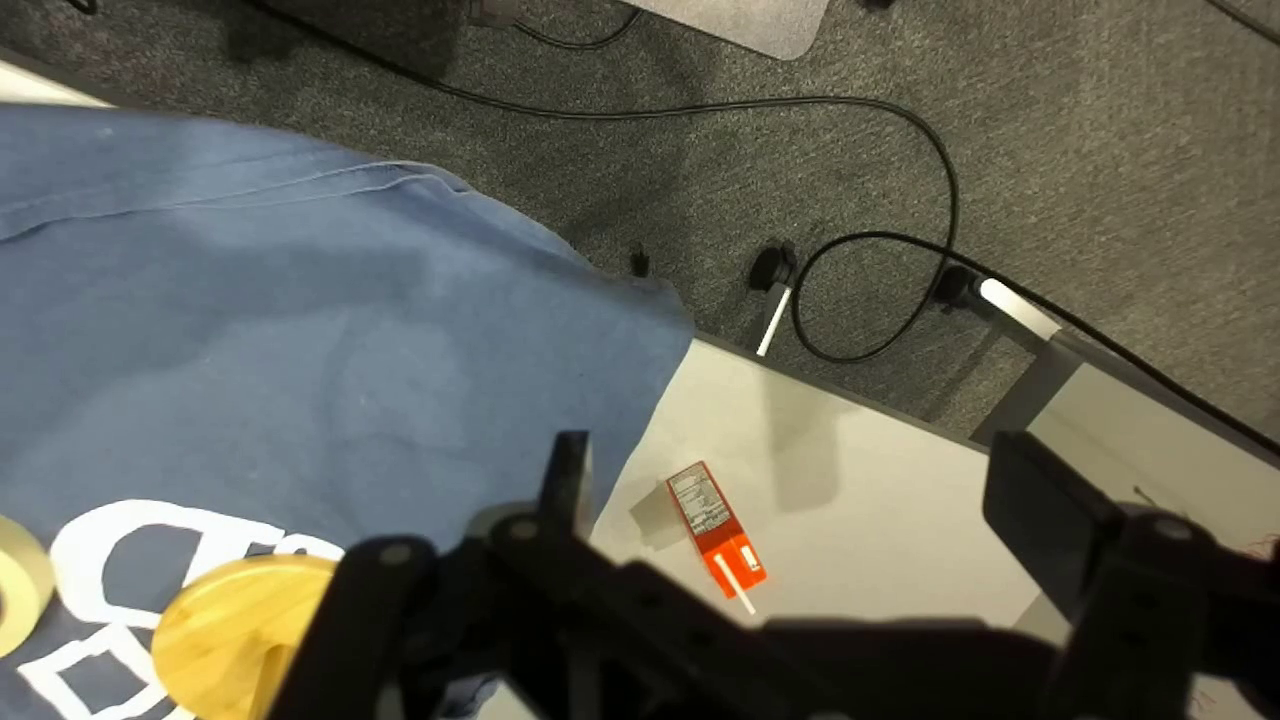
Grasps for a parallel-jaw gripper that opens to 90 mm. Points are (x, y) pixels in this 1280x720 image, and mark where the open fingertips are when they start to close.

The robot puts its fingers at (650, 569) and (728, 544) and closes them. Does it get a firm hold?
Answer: No

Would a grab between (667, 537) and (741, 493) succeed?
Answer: No

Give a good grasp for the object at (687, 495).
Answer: [[696, 578], [766, 539]]

